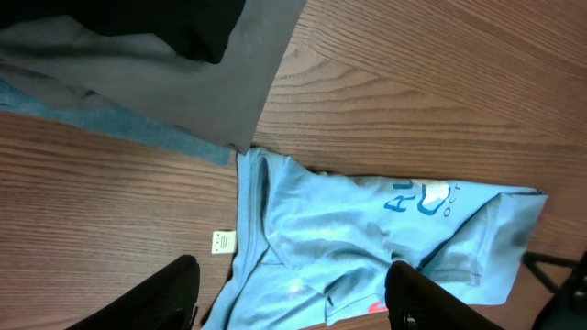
1. If the camera pans left, does the black garment at pixel <193, 24> leave the frame earlier or later than whatever is at the centre right now?
Later
2. Suppose someone pokes the black garment at pixel <193, 24> so it slides left in the picture; does it go toward the centre or away from the centre of the frame?
Away from the centre
